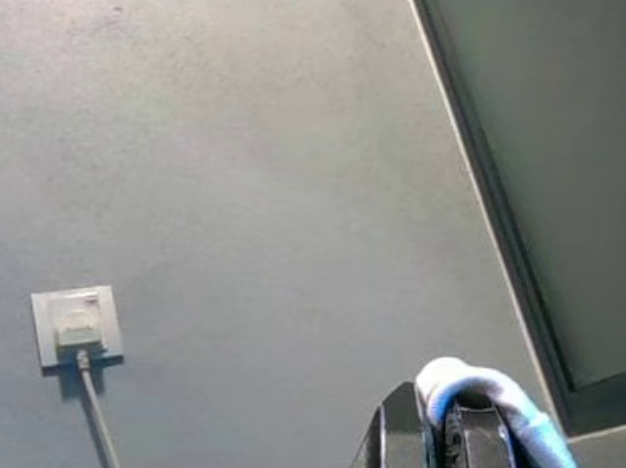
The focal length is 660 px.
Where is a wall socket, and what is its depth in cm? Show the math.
Position in the image: (73, 327)
Opposite edges: (71, 289), (80, 351)
Size in pixels = √((80 − 71)² + (351 − 289)²) = 63 px
Actual size ≈ 7.2 cm
Depth = focal length × actual size / size in pixels = 660 × 7.2 / 63 = 75.4 cm
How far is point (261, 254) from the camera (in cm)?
85.3
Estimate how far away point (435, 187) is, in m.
1.009
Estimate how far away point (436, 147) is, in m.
1.037
